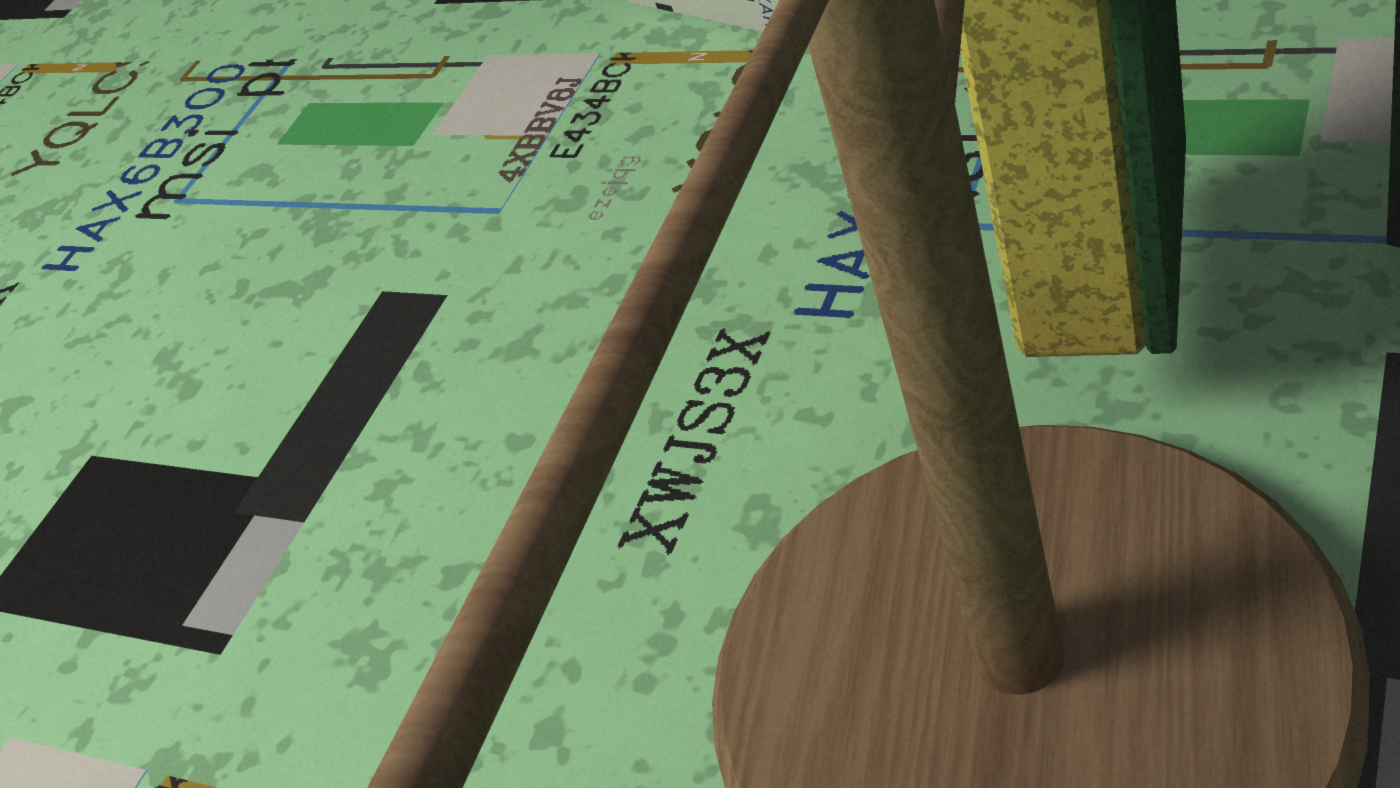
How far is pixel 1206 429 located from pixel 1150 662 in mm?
74

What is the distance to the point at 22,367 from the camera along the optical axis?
0.500m

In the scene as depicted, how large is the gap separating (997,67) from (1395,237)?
0.142 m

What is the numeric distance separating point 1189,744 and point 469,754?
0.735 feet

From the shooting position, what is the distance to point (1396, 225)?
1.210 feet

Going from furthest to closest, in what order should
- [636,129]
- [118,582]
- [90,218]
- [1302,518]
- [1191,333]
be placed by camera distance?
[90,218], [636,129], [118,582], [1191,333], [1302,518]

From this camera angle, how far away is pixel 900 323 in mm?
236

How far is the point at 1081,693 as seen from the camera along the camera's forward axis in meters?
0.300

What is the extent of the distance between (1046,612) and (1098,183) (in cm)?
8.3

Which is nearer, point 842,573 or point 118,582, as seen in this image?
point 842,573

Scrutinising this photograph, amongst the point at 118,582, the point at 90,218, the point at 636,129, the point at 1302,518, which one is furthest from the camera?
the point at 90,218

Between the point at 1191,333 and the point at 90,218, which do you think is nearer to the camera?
the point at 1191,333

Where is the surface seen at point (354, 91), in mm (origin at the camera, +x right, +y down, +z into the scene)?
(-124, -109, 562)

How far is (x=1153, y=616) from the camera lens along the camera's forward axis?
1.008 feet

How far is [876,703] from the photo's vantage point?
0.311m

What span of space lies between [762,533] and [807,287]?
0.275 feet

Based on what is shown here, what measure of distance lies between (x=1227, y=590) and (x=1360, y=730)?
0.121 ft

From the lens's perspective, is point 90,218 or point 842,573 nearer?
point 842,573

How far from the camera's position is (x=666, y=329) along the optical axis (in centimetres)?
12.6

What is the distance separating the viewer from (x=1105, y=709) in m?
0.296

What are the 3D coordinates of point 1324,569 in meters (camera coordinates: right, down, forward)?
(0.121, 0.034, 0.304)

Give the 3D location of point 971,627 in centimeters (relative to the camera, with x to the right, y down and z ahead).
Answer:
(5.1, 4.4, 29.4)

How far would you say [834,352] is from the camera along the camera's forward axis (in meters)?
0.403
